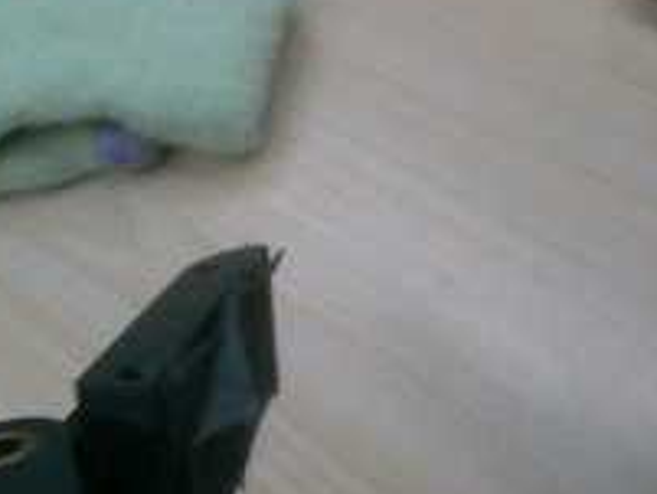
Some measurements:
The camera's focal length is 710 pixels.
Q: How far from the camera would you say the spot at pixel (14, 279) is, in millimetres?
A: 183 millimetres
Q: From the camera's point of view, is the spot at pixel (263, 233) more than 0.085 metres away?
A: Yes
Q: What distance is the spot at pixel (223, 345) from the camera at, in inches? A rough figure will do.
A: 3 inches
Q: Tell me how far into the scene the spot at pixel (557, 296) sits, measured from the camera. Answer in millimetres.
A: 139 millimetres
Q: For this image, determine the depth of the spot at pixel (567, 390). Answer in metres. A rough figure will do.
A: 0.13 metres
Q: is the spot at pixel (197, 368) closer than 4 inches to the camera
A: Yes
